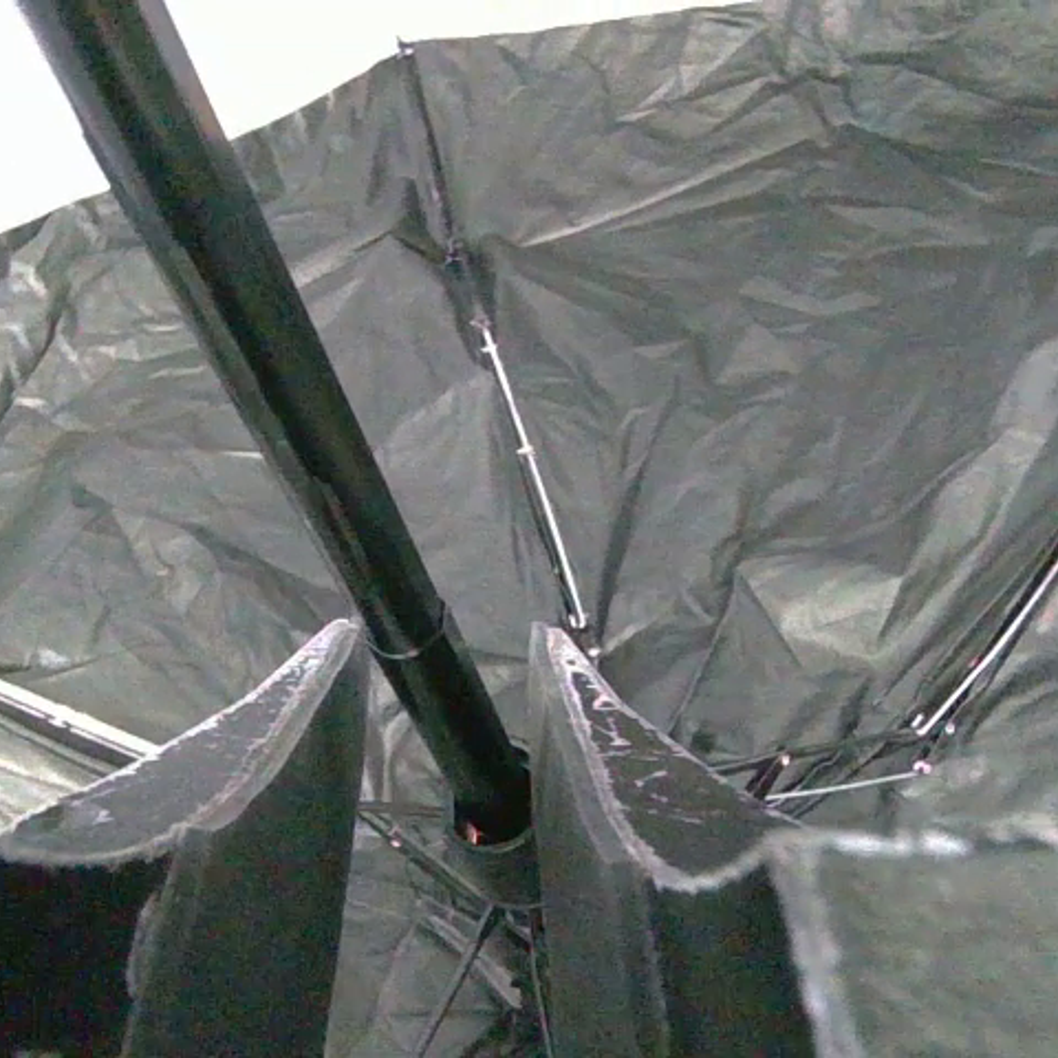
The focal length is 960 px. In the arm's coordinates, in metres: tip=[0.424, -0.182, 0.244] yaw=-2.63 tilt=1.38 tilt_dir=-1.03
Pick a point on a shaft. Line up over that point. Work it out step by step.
Shaft: pixel (217, 287)
Where the gripper would land: (448, 646)
Gap right in the image: about -0.003 m
Gap up in the image: about 0.004 m
Image right, in the arm's axes = (cos(yaw), sin(yaw)) = (cos(-2.63), sin(-2.63)) = (-0.872, -0.490)
Image up, in the arm's axes = (-sin(yaw), cos(yaw)) = (0.490, -0.872)
Move = gap right * image right + gap up * image up = -0.003 * (-0.872, -0.490) + 0.004 * (0.490, -0.872) = (0.005, -0.002) m
Target = tip + move = (0.424, -0.182) + (0.005, -0.002) = (0.429, -0.184) m
Length of the move = sqrt(0.005^2 + (-0.002)^2) = 0.005 m
Lined up to begin with (within 0.02 m)? 0.005 < 0.02, so yes
